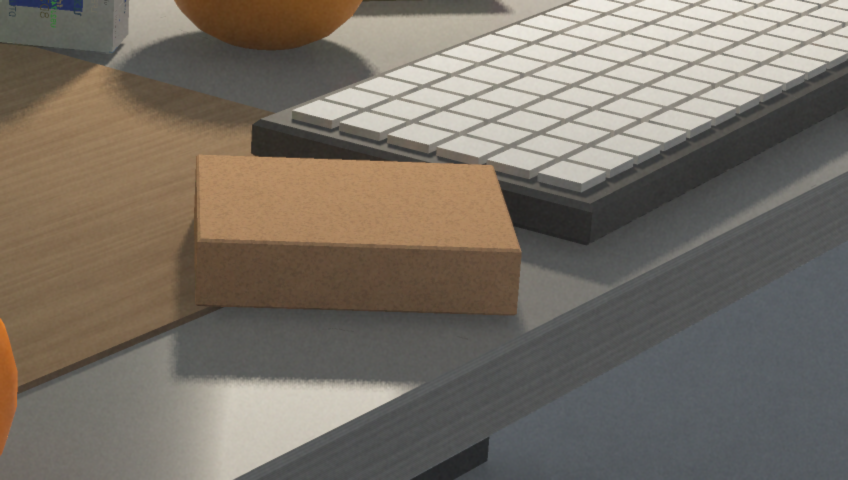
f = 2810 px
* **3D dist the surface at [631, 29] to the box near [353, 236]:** 11.1 in
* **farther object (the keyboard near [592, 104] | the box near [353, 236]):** the keyboard
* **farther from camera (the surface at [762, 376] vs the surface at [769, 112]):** the surface at [762, 376]
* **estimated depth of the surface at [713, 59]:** 40.6 in
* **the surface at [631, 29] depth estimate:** 41.9 in
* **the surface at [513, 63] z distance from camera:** 39.8 in
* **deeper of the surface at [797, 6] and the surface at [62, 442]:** the surface at [797, 6]
